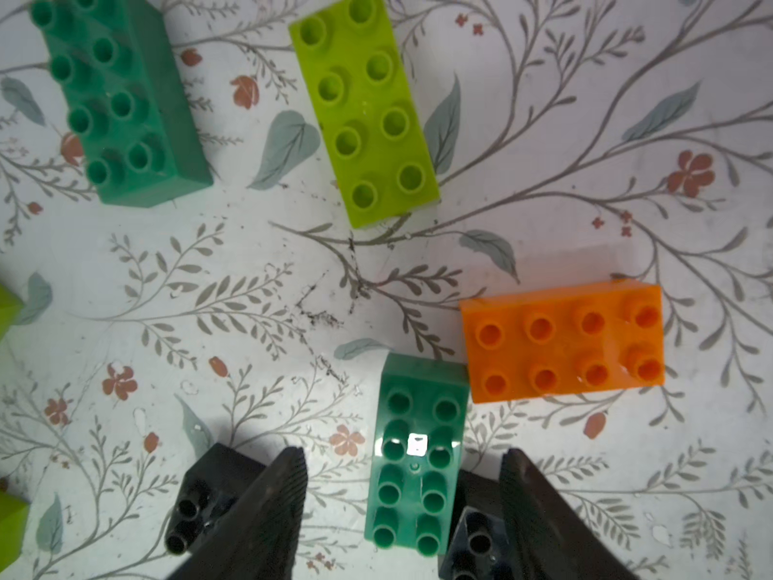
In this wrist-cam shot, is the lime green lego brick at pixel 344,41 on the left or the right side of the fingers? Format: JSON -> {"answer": "left"}
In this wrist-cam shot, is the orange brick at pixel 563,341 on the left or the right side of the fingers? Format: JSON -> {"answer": "right"}
